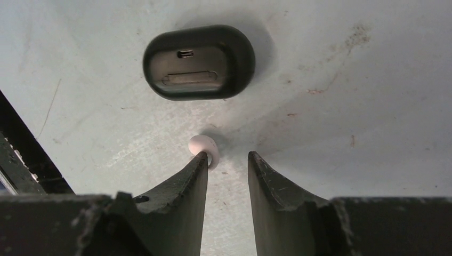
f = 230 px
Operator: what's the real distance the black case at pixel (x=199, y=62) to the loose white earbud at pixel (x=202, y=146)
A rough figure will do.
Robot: They're about 2 inches apart.
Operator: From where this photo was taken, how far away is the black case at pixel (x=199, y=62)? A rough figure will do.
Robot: Depth: 5 inches.
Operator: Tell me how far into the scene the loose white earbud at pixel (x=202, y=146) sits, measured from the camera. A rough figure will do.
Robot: Estimated at 6 inches.
